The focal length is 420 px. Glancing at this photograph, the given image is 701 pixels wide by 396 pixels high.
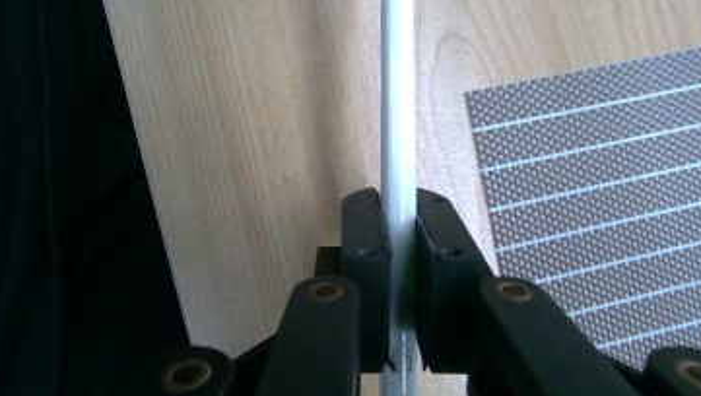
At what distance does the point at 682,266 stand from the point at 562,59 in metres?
0.08

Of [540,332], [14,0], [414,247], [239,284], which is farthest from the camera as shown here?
[14,0]

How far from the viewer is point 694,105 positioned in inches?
5.42

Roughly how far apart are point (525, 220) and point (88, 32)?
163 mm

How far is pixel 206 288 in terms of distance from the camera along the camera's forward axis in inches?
4.92

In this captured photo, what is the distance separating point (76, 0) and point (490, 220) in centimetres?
16.1

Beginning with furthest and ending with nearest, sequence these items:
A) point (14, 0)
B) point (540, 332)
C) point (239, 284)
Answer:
point (14, 0) > point (239, 284) > point (540, 332)

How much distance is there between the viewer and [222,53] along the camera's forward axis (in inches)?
4.95

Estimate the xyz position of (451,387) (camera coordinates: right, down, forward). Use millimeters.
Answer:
(32, 59, 131)

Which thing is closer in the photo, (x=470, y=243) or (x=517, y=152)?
(x=470, y=243)

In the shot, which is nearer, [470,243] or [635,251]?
[470,243]

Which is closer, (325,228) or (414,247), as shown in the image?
(414,247)

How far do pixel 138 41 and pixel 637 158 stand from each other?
16.0 cm

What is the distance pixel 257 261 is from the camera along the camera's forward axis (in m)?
0.13

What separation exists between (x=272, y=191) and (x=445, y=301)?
0.223 ft

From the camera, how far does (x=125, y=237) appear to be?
0.17m

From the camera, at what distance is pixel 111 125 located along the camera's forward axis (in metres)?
0.15

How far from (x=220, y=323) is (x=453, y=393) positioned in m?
0.07

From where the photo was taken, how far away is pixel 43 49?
14.9 centimetres

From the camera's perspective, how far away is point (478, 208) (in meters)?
0.13

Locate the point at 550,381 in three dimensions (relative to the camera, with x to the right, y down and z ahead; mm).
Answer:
(24, 22, 51)

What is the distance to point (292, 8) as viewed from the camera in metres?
0.13

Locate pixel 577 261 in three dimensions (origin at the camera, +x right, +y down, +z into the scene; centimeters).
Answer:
(7.3, 2.0, 13.4)
